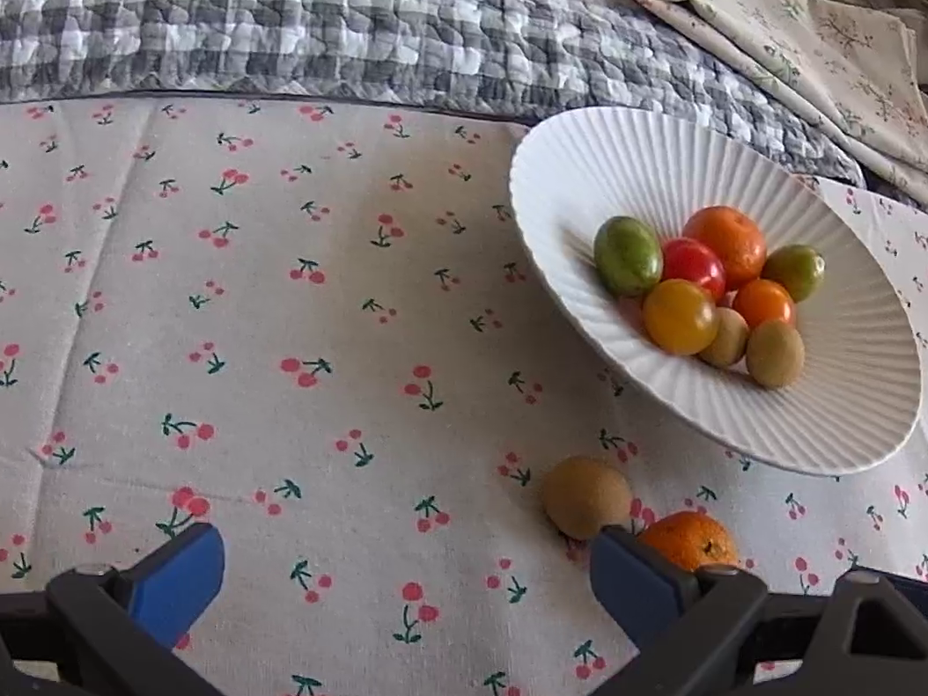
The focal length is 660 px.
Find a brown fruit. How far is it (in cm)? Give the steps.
Pixel: (584, 495)
Opposite edges: (547, 513), (623, 476)
Span in the image = √((623 - 547)² + (513 - 476)²) = 85 px
Physical span ≈ 2.7 cm
Depth = focal length × physical span / span in the image = 660 × 2.7 / 85 = 21.0 cm
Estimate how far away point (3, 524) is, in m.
0.178
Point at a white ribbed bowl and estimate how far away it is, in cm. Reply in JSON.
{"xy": [589, 166], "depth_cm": 29.4}
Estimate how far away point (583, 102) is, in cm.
34.1
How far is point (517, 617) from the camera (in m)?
0.192
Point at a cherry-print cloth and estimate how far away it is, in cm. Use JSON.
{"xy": [46, 337], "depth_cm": 22.0}
